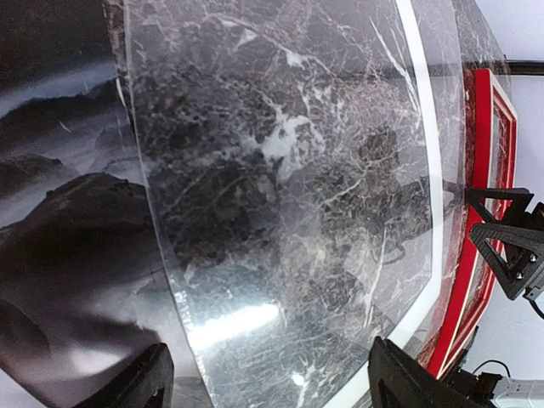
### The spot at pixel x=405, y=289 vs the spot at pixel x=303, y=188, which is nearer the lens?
The spot at pixel x=303, y=188 is closer to the camera.

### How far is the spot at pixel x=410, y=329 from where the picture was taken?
About 0.240 meters from the camera.

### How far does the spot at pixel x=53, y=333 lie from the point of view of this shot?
The camera is 0.067 meters from the spot at pixel x=53, y=333.

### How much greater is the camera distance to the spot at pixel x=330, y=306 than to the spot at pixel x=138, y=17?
The spot at pixel x=330, y=306 is 0.079 meters farther back.

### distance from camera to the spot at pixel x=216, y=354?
It's 0.110 meters away.

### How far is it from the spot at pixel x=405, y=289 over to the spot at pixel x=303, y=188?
Straight line: 0.150 meters.

